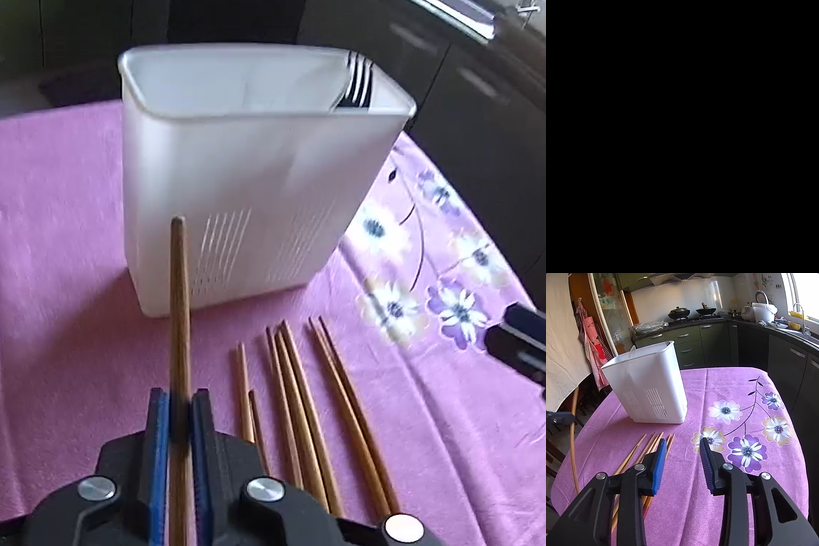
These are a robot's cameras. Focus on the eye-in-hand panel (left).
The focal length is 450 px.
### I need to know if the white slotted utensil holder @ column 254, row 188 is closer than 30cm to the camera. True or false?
true

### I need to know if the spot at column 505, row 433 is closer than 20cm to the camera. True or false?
false

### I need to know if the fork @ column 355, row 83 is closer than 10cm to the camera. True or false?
false

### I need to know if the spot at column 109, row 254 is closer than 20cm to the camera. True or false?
false

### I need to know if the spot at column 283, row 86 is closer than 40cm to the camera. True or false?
true

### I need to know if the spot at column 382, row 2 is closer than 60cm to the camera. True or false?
false

